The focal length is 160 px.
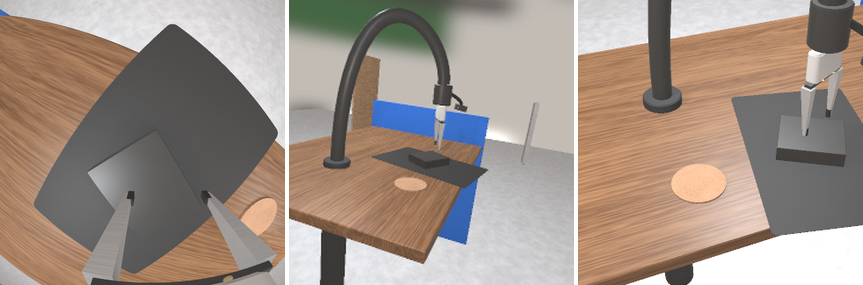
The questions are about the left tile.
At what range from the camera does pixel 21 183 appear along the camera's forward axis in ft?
0.833

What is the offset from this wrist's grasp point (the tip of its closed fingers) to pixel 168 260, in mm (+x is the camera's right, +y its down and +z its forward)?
(24, 191, 107)

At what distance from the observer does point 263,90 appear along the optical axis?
0.814 meters

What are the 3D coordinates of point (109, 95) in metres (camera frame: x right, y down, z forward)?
(-0.049, -0.068, 0.221)

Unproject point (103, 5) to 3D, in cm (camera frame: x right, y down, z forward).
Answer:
(-28.3, -91.7, 77.6)

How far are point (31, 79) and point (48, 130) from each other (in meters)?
0.099

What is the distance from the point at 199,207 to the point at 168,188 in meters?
0.056

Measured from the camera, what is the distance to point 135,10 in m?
0.778

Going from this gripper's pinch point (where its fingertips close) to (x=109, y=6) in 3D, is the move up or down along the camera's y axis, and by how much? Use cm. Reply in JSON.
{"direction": "up", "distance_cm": 94.6}

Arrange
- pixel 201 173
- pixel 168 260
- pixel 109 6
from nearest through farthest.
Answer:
pixel 201 173, pixel 168 260, pixel 109 6

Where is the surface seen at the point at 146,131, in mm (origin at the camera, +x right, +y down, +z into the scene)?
(6, -15, 227)

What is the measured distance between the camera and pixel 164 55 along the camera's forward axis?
0.208m

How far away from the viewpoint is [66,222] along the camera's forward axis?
0.260m

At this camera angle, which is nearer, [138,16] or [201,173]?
[201,173]

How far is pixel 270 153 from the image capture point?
0.223 meters

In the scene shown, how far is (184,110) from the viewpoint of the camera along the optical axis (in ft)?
0.720

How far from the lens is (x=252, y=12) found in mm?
714

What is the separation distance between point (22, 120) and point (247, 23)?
1.353m

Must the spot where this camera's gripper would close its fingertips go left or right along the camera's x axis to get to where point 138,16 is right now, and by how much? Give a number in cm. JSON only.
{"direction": "left", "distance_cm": 6.4}

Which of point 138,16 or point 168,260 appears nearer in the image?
point 168,260

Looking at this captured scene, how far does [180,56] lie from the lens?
8.15 inches

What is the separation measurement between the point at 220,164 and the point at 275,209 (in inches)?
7.63

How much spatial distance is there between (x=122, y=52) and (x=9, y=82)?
234 millimetres

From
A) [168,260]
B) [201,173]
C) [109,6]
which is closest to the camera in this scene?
[201,173]

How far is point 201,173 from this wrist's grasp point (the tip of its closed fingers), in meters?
0.098

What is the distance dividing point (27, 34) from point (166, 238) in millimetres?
475
